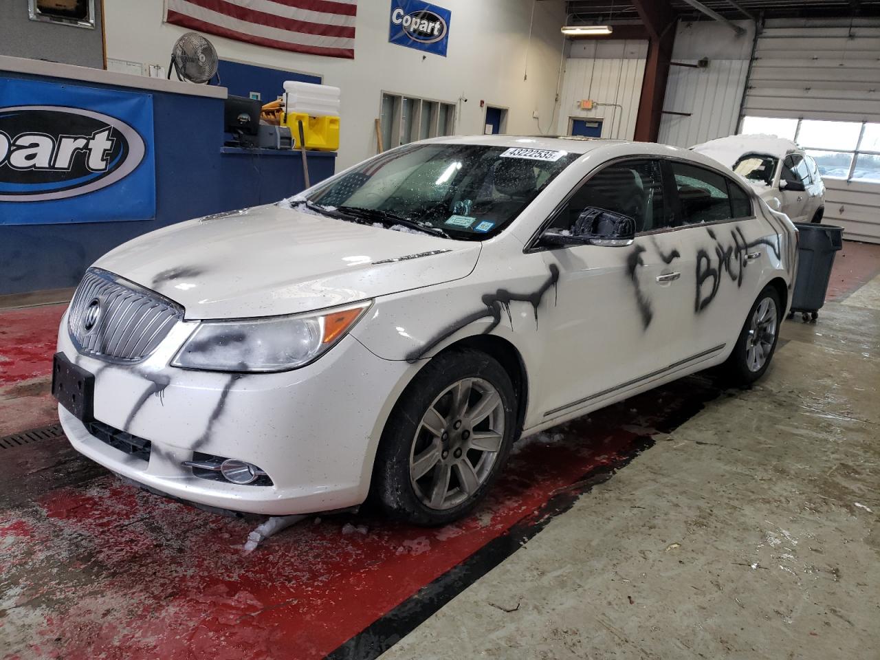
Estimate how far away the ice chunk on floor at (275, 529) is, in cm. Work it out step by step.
Edges: (245, 552), (303, 516)
Real size ~ 24.4 cm
Apparent size = sqrt((303 - 245)**2 + (552 - 516)**2) = 68 px
Focal length ~ 680 px
Distance from the camera = focal length * real size / apparent size = 680 * 24.4 / 68 = 244.0 cm
